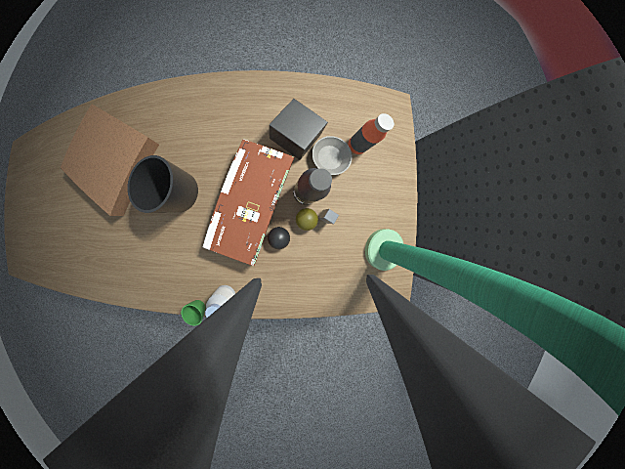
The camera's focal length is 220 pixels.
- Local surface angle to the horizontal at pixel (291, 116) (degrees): 0
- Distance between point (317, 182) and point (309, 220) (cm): 11.8
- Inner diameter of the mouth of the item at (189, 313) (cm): 4.2
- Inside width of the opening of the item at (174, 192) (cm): 8.1
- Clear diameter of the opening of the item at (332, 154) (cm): 7.6
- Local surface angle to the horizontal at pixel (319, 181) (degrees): 0
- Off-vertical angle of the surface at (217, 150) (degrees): 90
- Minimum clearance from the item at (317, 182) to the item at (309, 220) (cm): 0.8
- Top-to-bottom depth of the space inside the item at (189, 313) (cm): 4.5
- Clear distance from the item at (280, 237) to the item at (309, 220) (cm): 2.1
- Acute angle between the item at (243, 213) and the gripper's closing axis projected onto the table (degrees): 68
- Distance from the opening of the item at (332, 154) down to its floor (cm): 1.8
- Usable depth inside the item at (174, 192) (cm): 12.3
